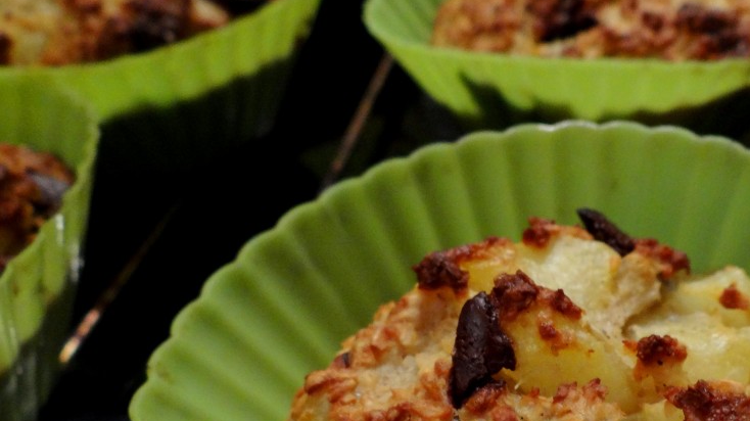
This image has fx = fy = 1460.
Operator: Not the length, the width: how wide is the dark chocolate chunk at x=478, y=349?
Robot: about 0.2 in
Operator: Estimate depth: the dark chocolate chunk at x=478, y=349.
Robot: about 5.2 in
